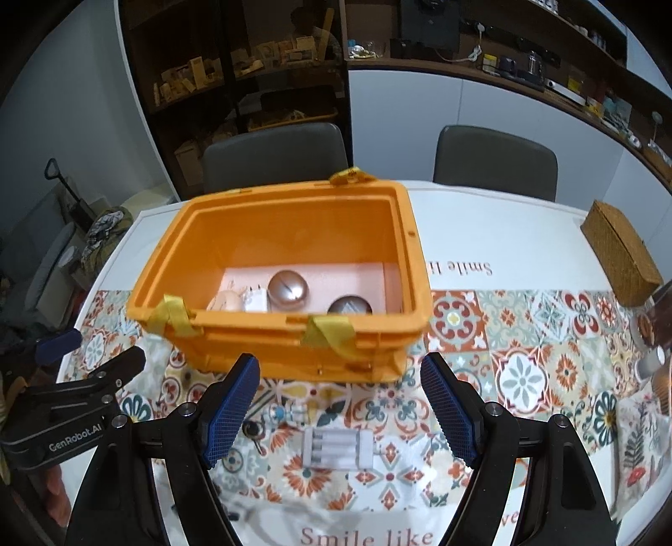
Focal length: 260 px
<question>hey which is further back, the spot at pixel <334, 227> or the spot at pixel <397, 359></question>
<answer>the spot at pixel <334, 227></answer>
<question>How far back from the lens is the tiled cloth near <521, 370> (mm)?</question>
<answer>roughly 278 mm</answer>
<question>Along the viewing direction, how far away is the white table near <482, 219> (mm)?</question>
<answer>roughly 459 mm</answer>
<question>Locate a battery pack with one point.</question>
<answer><338, 449></answer>
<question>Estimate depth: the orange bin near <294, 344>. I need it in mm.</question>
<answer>roughly 204 mm</answer>
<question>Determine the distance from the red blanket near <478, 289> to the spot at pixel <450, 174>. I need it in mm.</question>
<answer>red blanket not found</answer>
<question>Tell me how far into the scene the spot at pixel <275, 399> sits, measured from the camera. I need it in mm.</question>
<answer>roughly 288 mm</answer>
